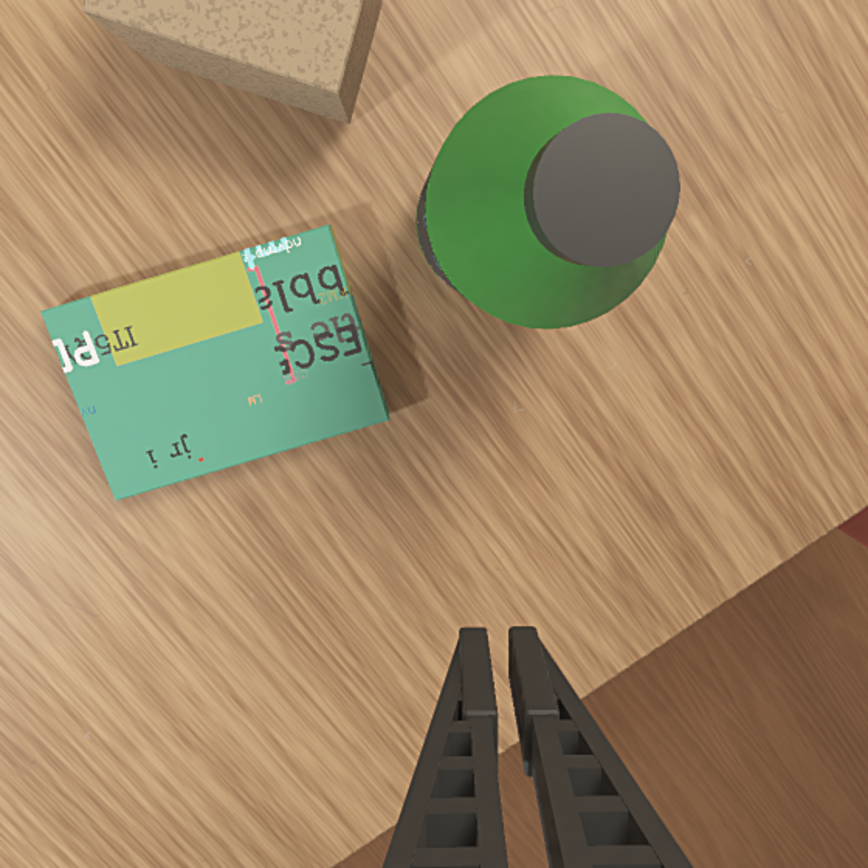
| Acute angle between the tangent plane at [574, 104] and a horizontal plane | 63° |
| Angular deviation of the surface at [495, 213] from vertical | 27° |
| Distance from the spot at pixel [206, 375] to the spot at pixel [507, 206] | 20.8 centimetres |
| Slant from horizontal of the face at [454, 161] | 64° |
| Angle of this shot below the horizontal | 77° |
